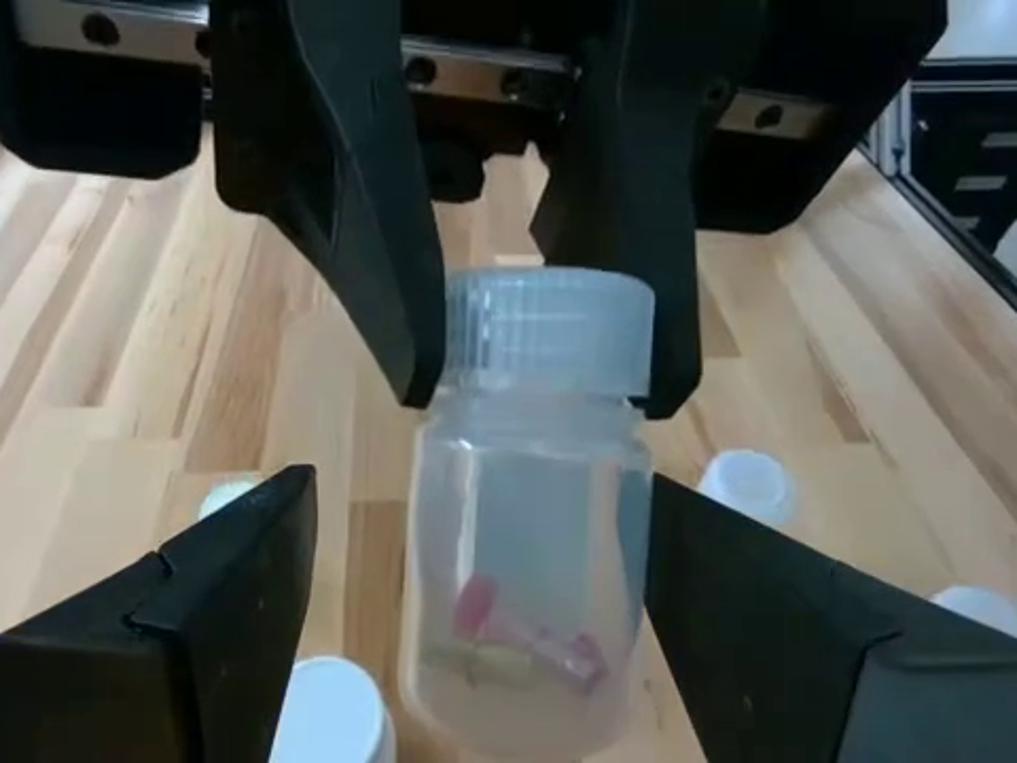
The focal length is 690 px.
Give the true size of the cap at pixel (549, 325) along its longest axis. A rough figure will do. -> about 3 centimeters
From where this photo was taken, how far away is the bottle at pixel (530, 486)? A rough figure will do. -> about 9 centimeters
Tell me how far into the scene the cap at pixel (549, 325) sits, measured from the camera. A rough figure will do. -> about 9 centimeters
